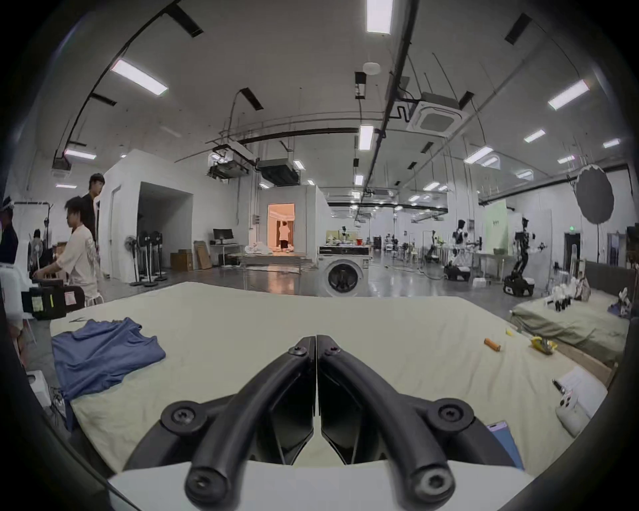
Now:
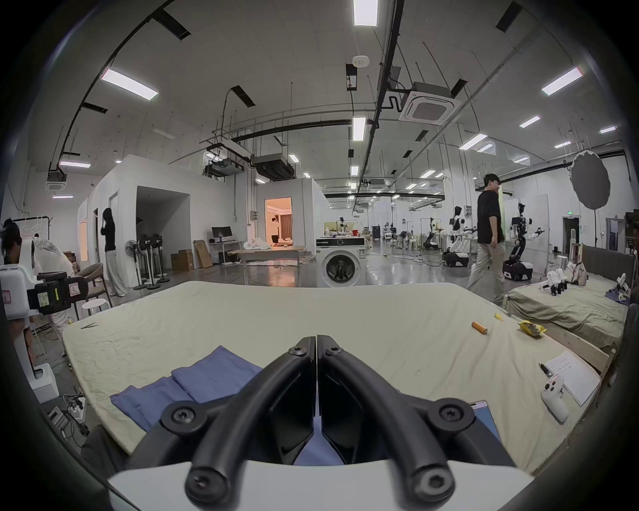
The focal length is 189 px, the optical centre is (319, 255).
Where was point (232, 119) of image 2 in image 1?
[239, 122]
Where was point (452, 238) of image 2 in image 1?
[454, 251]
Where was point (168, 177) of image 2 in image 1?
[172, 175]
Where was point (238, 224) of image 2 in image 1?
[239, 227]
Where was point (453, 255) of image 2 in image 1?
[455, 268]
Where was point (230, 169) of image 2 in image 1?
[234, 171]
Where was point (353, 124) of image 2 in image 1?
[360, 133]
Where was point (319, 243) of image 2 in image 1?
[322, 250]
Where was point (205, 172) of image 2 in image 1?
[210, 173]
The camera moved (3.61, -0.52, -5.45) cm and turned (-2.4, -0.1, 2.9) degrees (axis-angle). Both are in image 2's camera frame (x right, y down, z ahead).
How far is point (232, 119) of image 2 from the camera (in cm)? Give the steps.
Match in image 1: (239, 122)
Lens distortion: too large to triangulate
Depth by eye ~ 530.0 cm
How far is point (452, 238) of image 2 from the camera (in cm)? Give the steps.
Match in image 1: (454, 251)
Lens distortion: too large to triangulate
Depth by eye ~ 418.9 cm
